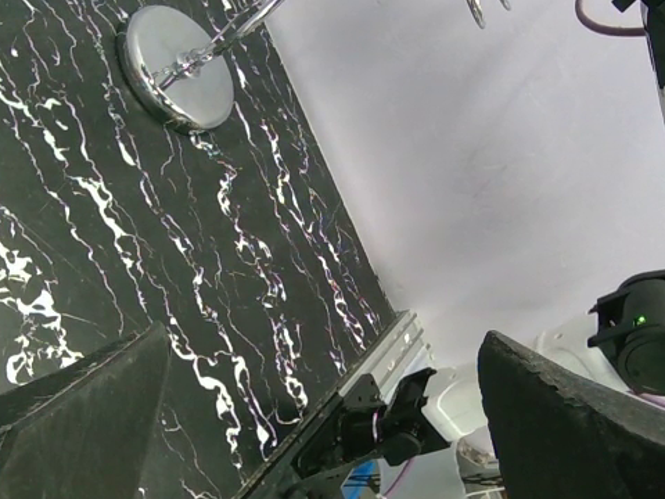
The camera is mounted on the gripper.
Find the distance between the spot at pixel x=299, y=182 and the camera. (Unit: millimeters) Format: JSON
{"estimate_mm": 750}
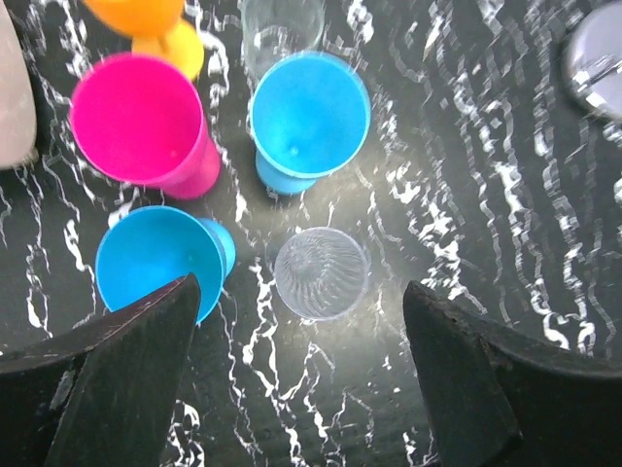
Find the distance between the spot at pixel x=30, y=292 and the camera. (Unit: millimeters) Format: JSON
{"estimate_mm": 391}
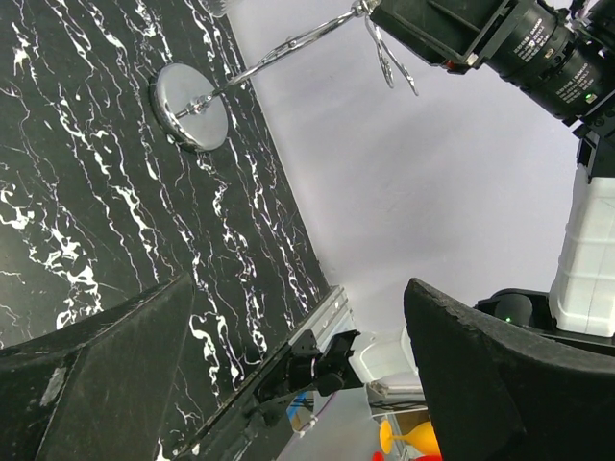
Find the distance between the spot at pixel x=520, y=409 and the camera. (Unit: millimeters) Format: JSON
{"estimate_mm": 69}
